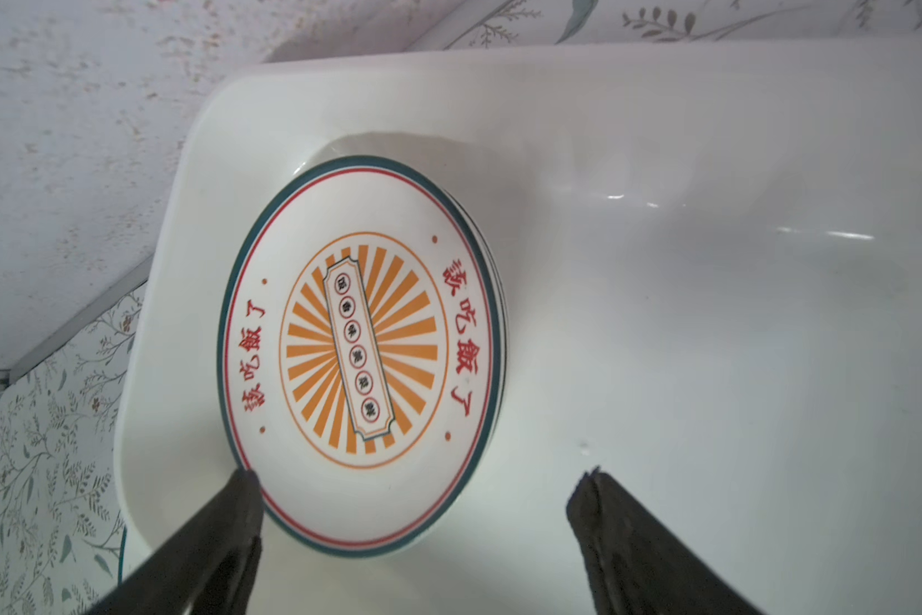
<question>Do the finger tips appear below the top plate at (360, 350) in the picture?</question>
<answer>yes</answer>
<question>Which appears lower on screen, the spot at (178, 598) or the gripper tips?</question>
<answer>the spot at (178, 598)</answer>
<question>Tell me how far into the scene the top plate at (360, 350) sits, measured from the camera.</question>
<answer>18.6 cm</answer>
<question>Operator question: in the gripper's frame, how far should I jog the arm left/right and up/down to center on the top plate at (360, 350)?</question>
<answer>3.3 cm left, 2.2 cm down</answer>
